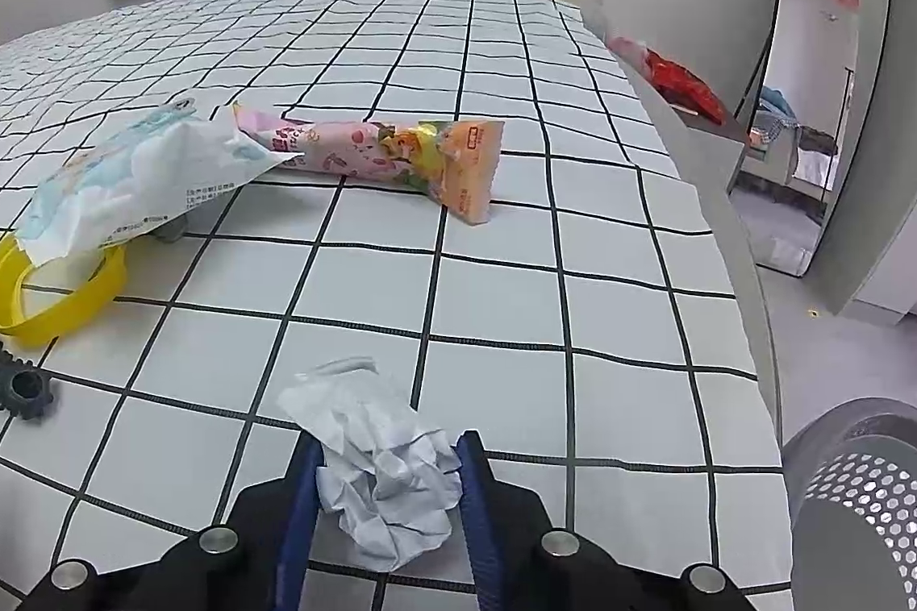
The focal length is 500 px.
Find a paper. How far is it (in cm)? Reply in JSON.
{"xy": [391, 484], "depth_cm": 10.2}
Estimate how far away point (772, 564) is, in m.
0.103
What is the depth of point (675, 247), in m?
0.187
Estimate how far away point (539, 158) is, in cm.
22.7
